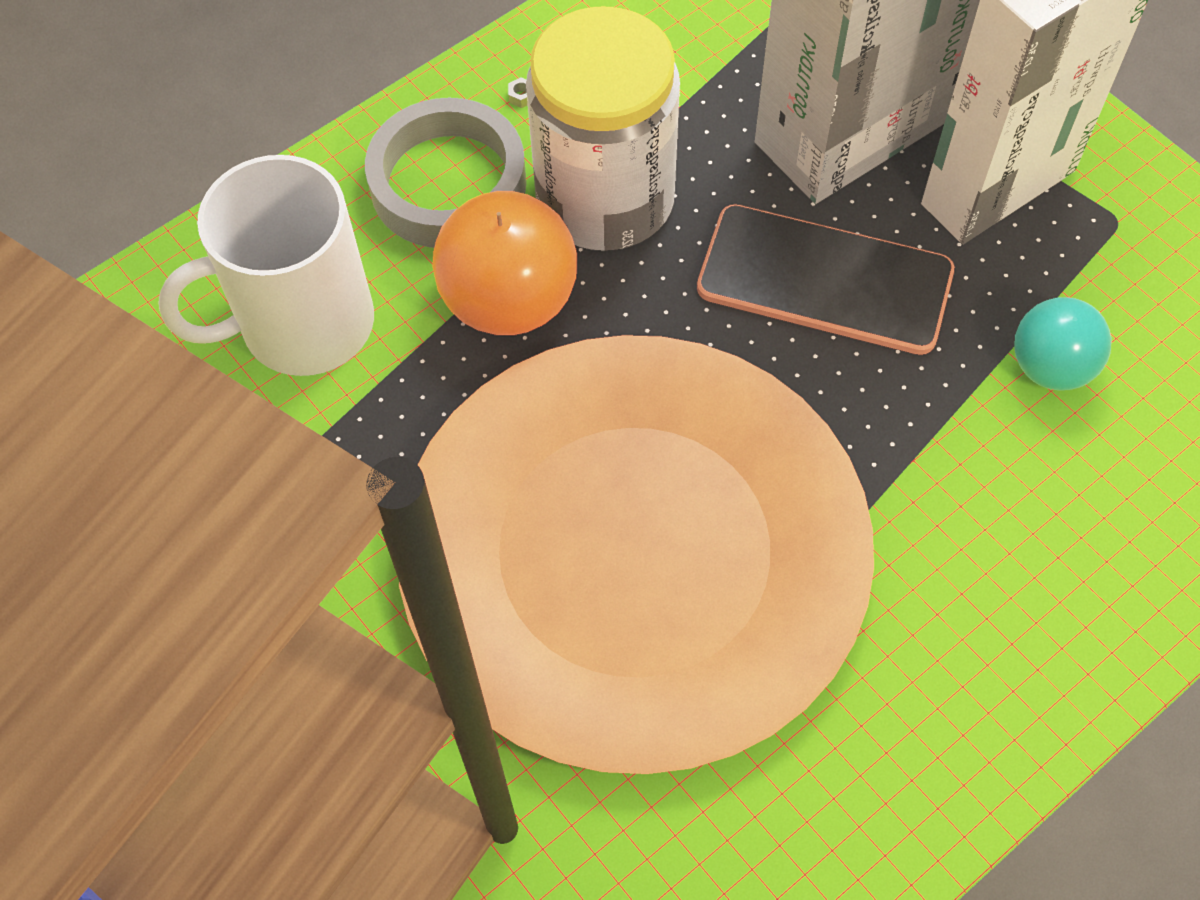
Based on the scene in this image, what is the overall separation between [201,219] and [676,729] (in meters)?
0.37

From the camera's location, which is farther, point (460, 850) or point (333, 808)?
point (460, 850)

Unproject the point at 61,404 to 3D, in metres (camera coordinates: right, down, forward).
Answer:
(-0.150, -0.013, 0.420)

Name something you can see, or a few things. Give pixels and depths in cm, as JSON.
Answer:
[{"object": "plate", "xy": [648, 551], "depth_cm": 82.6}, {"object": "nut", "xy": [516, 88], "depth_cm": 97.8}]

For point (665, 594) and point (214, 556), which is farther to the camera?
point (665, 594)

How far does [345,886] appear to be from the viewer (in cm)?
73.8

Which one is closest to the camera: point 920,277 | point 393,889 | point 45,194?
point 393,889

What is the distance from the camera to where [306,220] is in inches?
34.52

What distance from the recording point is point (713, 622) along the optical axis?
807 millimetres

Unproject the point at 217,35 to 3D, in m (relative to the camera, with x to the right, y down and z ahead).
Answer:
(-0.497, -0.539, 1.958)

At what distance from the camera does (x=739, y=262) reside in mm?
907

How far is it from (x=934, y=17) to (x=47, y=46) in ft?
4.78

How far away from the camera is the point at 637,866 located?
0.75 metres

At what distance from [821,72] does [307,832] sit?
0.51m

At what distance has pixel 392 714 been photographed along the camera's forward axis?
578 mm

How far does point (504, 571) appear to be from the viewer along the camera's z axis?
0.82 m

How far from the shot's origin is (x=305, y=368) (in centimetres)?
87.9

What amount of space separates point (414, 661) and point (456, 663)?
0.962 feet
